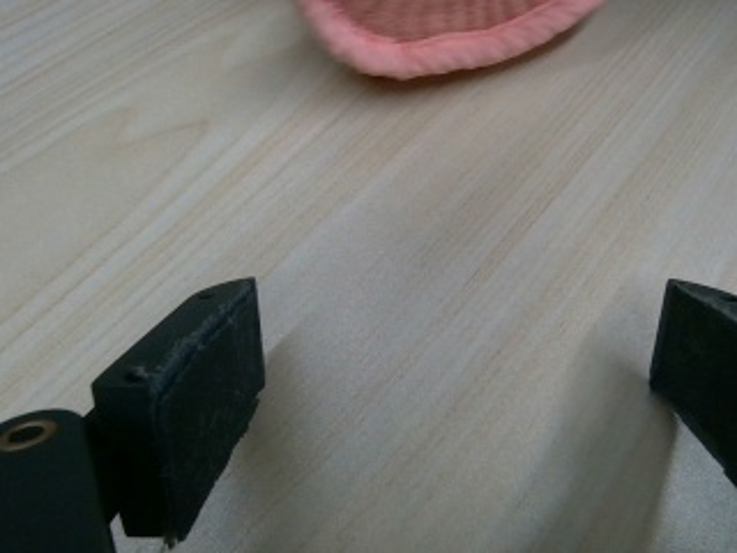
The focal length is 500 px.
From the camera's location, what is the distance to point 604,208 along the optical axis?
119mm

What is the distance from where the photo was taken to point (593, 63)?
14.3 cm

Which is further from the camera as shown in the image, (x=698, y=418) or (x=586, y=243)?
(x=586, y=243)

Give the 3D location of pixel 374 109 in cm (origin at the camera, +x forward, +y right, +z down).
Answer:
(13.9, 0.2, -4.7)

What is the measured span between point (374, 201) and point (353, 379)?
0.148 ft

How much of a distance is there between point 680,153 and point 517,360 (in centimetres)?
7.6

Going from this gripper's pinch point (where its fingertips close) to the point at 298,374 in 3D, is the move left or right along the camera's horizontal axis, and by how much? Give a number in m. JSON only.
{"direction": "left", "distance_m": 0.035}

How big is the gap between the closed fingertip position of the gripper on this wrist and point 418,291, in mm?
10

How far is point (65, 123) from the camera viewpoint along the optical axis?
0.145 metres

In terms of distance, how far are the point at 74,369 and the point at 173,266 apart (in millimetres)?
29

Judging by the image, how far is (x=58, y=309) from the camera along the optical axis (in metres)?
0.117

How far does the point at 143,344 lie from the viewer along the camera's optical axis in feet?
0.222

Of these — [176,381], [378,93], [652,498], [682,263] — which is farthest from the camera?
[378,93]

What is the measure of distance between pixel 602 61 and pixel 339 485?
13.7 cm

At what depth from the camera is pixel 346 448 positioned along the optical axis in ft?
0.322

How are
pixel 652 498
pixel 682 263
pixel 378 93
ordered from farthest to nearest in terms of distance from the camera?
pixel 378 93 → pixel 682 263 → pixel 652 498

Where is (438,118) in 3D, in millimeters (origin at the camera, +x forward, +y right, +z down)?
(136, 20, -44)

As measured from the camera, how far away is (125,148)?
139 millimetres

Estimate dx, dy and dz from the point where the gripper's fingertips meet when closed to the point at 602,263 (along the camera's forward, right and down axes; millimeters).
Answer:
(0, 34, -11)

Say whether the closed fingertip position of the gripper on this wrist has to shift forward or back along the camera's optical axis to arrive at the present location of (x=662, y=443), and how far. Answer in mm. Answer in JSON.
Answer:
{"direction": "back", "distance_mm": 19}

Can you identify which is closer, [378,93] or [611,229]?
[611,229]

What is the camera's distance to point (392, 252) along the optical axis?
0.387 ft

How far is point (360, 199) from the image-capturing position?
126mm

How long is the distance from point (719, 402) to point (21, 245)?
0.491ft

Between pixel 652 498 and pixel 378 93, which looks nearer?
pixel 652 498

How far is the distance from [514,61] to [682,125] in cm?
5.1

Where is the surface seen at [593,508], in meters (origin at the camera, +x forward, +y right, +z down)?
(0.089, 0.042, 0.043)
